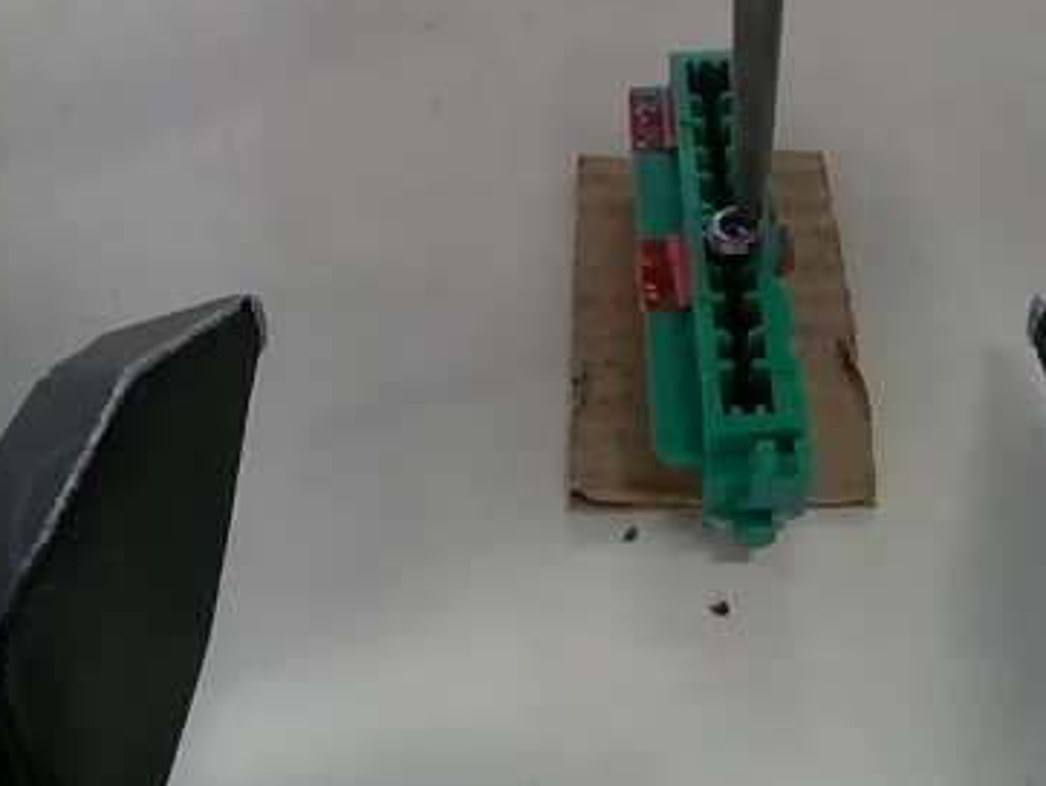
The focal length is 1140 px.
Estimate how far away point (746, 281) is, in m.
0.10
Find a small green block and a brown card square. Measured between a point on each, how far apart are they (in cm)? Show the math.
Small green block: at (726, 397), depth ≈ 9.0 cm
Brown card square: at (616, 469), depth ≈ 9.9 cm
Offset in the image plane ≈ 1.1 cm
Depth offset = 9.9 - 9.0 = 0.9 cm
Total distance = √(offset in the image plane² + depth offset²) = √(1.1² + 0.9²) = 1.4 cm
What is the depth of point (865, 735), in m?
0.09
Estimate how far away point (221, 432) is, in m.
0.09
